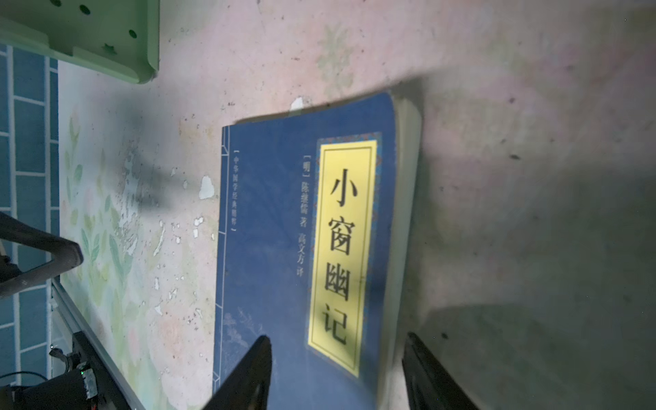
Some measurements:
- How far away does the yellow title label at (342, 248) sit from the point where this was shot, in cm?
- 9.6 centimeters
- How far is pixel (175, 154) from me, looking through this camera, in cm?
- 20.3 centimeters
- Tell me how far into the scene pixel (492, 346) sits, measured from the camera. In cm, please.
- 8.6 centimeters
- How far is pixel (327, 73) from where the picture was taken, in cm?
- 12.0 centimeters
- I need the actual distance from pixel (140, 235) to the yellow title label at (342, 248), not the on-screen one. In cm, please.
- 25.9 centimeters
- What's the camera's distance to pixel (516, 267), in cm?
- 8.2 centimeters
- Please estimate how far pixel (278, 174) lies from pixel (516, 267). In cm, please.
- 10.8 centimeters
